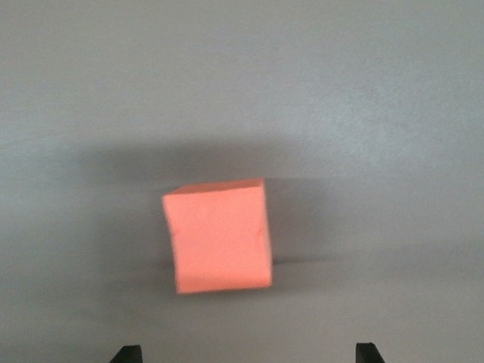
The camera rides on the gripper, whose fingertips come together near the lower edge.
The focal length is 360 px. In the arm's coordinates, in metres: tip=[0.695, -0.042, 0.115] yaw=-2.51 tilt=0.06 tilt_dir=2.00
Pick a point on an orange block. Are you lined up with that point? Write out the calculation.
Orange block: pixel (216, 219)
Spot straight below the gripper: (257, 291)
Error right in the image ≈ -0.025 m
Error up in the image ≈ 0.048 m
Image right, in the arm's axes = (cos(yaw), sin(yaw)) = (cos(-2.51), sin(-2.51)) = (-0.807, -0.590)
Image up, in the arm's axes = (-sin(yaw), cos(yaw)) = (0.590, -0.807)
Move = error right × image right + error up × image up = -0.025 × (-0.807, -0.590) + 0.048 × (0.590, -0.807) = (0.048, -0.024) m
Goal = tip + move = (0.695, -0.042) + (0.048, -0.024) = (0.743, -0.066) m
Distance to move = √(0.048² + (-0.024)²) = 0.054 m
Lined up (within 0.02 m)? 0.054 ≥ 0.02, so no
